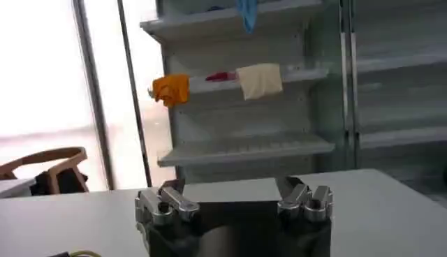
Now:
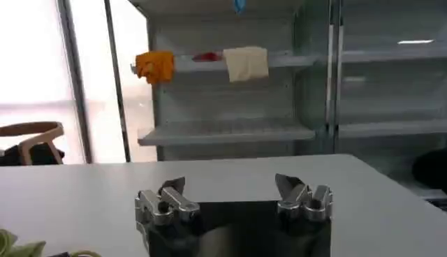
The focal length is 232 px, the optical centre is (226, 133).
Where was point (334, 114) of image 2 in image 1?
[353, 125]
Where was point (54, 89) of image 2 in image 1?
[77, 116]
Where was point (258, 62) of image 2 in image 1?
[271, 78]
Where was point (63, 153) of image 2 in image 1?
[86, 177]
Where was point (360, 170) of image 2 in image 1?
[387, 184]
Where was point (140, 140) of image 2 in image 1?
[159, 161]
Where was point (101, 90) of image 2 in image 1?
[121, 114]
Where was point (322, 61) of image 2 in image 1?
[336, 72]
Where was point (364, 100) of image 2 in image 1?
[383, 109]
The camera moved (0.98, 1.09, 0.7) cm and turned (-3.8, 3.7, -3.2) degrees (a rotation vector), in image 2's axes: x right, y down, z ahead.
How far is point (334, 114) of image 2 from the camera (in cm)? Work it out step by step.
In image 1: (353, 125)
Lens distortion: small
With the camera's turn undone = (353, 125) rotated by (3.8, -3.7, 3.2) degrees = (335, 117)
Shift in y = 117 - 114 = 3 px, too small to triangulate
Depth ~ 102.4 cm
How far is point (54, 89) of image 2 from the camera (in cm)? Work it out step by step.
In image 1: (77, 116)
Lens distortion: small
With the camera's turn undone = (77, 116) rotated by (3.8, -3.7, 3.2) degrees = (55, 90)
Shift in x = 55 - 54 = 1 px, too small to triangulate
Depth ~ 180.3 cm
